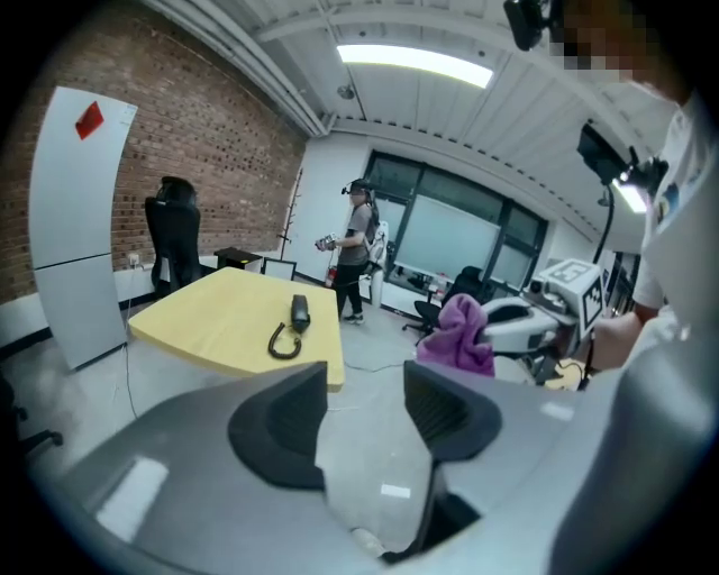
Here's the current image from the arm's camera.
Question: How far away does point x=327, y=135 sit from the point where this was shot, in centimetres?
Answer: 230.5 centimetres

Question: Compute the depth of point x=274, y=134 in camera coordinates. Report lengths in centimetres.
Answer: 169.2 centimetres

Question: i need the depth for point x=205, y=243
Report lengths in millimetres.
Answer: 1485 millimetres

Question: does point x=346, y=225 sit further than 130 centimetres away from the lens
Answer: yes

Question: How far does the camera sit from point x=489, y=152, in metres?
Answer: 1.691 metres

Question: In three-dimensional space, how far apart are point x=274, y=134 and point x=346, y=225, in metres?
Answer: 1.714 metres

